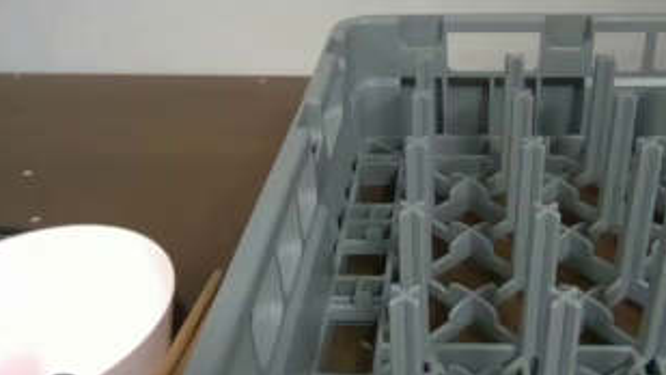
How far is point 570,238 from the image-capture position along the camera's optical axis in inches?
14.46

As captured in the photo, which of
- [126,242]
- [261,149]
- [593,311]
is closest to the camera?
[593,311]

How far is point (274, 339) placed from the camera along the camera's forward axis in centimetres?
26.0

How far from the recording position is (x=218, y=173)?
0.507m

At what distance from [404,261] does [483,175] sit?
0.172m

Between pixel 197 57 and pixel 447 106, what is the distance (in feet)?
0.903

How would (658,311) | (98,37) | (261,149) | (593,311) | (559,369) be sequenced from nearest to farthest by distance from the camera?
1. (559,369)
2. (658,311)
3. (593,311)
4. (261,149)
5. (98,37)

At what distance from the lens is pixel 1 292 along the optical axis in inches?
13.86

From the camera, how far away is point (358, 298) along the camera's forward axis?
1.120ft

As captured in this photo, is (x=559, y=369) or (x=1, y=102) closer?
(x=559, y=369)

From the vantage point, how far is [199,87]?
2.098 feet

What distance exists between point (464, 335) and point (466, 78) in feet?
0.670

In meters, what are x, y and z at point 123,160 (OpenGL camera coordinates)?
(-0.150, 0.020, -0.534)

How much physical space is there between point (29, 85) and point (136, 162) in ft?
0.686

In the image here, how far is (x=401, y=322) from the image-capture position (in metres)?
0.234

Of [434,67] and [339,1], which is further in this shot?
[339,1]

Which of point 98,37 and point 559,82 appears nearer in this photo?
point 559,82

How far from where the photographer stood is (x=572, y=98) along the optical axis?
0.458 metres

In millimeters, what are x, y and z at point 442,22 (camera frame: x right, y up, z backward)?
(73, 108, -450)

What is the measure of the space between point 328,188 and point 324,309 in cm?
6.4

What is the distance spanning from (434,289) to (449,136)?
6.38 inches

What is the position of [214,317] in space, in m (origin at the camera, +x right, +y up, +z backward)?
(-0.035, -0.039, -0.219)

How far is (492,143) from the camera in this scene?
47.1 cm
